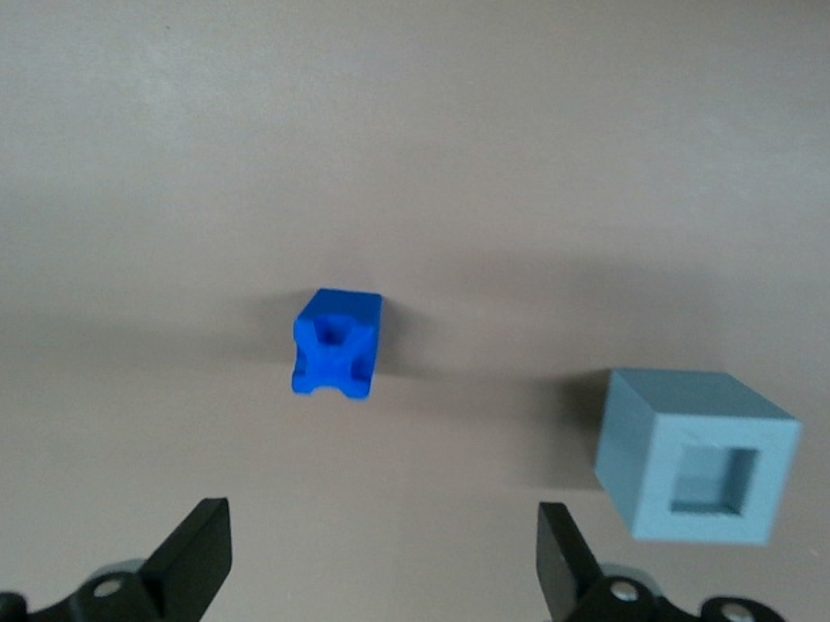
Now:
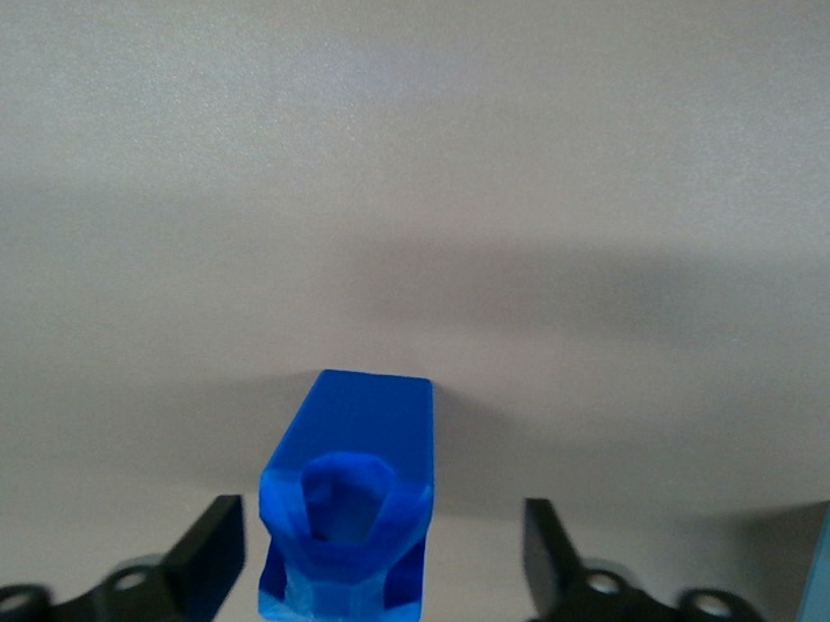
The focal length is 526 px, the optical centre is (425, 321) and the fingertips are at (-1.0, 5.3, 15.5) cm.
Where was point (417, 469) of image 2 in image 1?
[369, 322]
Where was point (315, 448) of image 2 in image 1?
[318, 313]
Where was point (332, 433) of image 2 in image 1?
[326, 309]
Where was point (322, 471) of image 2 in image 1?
[321, 322]
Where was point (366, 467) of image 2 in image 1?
[343, 322]
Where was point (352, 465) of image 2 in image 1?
[336, 321]
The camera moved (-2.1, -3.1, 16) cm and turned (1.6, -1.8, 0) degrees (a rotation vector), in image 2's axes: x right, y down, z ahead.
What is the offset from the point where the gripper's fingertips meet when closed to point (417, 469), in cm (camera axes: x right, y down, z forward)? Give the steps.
In image 1: (369, 322)
Lens distortion: small
Corrected for the turn = (369, 322) rotated by (-1.6, 1.8, 0) degrees = (386, 337)
Shift in y = 337 - 469 = -132 px
Pixels from centre = 337 - 321 = 16 px
Depth = (focal length * move down - pixels from centre * move ahead) / shift = (526 * (-3.1) - 16 * 16) / (-132) = (-1630.6 - 256) / (-132) = -1886.6 / (-132) = 14.3 cm
Right of the camera = (x - centre x) * depth / focal length = (417 - 425) * 14.3 / 526 = -0.2 cm
Down from the camera = (y - centre y) * depth / focal length = (469 - 321) * 14.3 / 526 = 4.0 cm
Offset = (right, down, depth) - fingertips = (-0.2, 4.0, 14.3) - (-1.0, 5.3, 15.5) = (0.8, -1.3, -1.2) cm
If I closed now, would that point be between the fingertips? maybe
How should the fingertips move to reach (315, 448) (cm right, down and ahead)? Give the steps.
In image 1: (318, 313)
Lens distortion: small
Corrected for the turn = (318, 313) rotated by (-1.6, 1.8, 0) degrees = (335, 328)
Shift in y = 328 - 448 = -120 px
Pixels from centre = 328 - 321 = 7 px
Depth = (focal length * move down - pixels from centre * move ahead) / shift = (526 * (-3.1) - 7 * 16) / (-120) = (-1630.6 - 112) / (-120) = -1742.6 / (-120) = 14.5 cm
Right of the camera = (x - centre x) * depth / focal length = (315 - 425) * 14.5 / 526 = -3.0 cm
Down from the camera = (y - centre y) * depth / focal length = (448 - 321) * 14.5 / 526 = 3.5 cm
Offset = (right, down, depth) - fingertips = (-3.0, 3.5, 14.5) - (-1.0, 5.3, 15.5) = (-2.0, -1.8, -1.0) cm
If I closed now, would that point be between the fingertips? no
